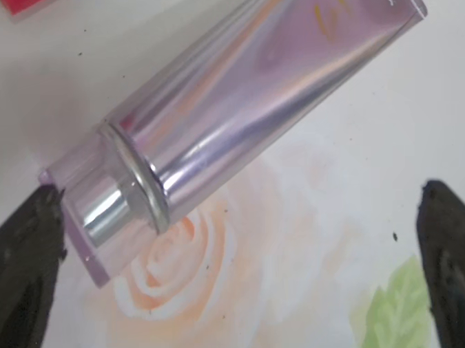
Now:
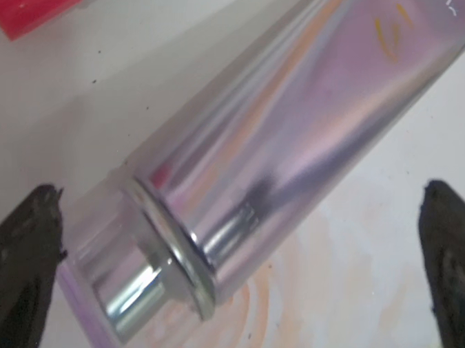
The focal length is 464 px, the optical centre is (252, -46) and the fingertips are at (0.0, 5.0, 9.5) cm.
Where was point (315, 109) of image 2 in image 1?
[262, 80]
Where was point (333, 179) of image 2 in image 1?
[273, 134]
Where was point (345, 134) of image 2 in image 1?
[286, 99]
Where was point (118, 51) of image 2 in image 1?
[101, 30]
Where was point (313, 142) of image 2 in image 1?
[259, 105]
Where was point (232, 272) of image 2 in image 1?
[184, 196]
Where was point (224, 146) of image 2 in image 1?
[181, 101]
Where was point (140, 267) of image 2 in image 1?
[111, 189]
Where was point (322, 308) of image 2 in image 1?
[271, 248]
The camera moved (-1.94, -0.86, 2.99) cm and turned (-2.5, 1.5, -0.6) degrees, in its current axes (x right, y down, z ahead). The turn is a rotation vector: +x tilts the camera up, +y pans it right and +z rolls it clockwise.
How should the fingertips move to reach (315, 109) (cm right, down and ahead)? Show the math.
Match in image 1: (262, 80)
Lens distortion: small
With the camera's turn undone = (262, 80) rotated by (2.5, -1.5, 0.6) degrees = (249, 59)
Shift in x = 249 - 315 = -66 px
Pixels from centre = 249 - 252 = -3 px
Depth = (focal length * move right - pixels from centre * move ahead) / shift = (464 * (-1.94) - (-3) * 2.99) / (-66) = (-900.16 - (-8.97)) / (-66) = -891.19 / (-66) = 13.5 cm
Right of the camera: about 1.8 cm
Down from the camera: about 4.2 cm
Offset = (right, down, depth) - fingertips = (1.8, 4.2, 13.5) - (0.0, 5.0, 9.5) = (1.8, -0.8, 4.0) cm
Would closing now pinch that exact spot? no
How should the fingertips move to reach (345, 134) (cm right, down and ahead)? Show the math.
Match in image 1: (286, 99)
Lens distortion: small
With the camera's turn undone = (286, 99) rotated by (2.5, -1.5, 0.6) degrees = (272, 77)
Shift in x = 272 - 345 = -73 px
Pixels from centre = 272 - 252 = 20 px
Depth = (focal length * move right - pixels from centre * move ahead) / shift = (464 * (-1.94) - 20 * 2.99) / (-73) = (-900.16 - 59.8) / (-73) = -959.96 / (-73) = 13.2 cm
Right of the camera: about 2.7 cm
Down from the camera: about 4.8 cm
Offset = (right, down, depth) - fingertips = (2.7, 4.8, 13.2) - (0.0, 5.0, 9.5) = (2.7, -0.2, 3.7) cm
Would closing now pinch that exact spot? no
